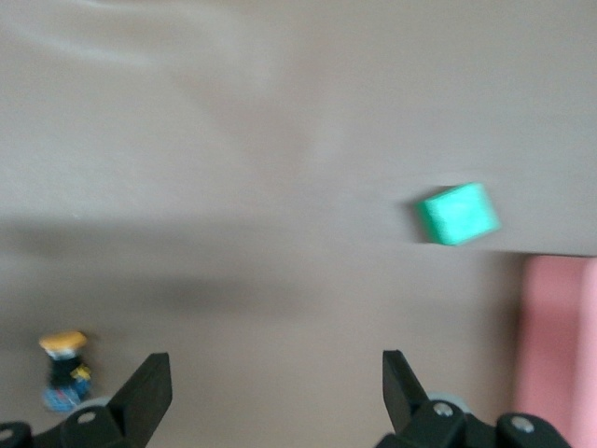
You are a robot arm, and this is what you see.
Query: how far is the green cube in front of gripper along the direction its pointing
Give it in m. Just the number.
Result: 0.18
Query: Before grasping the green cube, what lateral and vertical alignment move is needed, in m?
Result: right by 0.16, up by 0.05
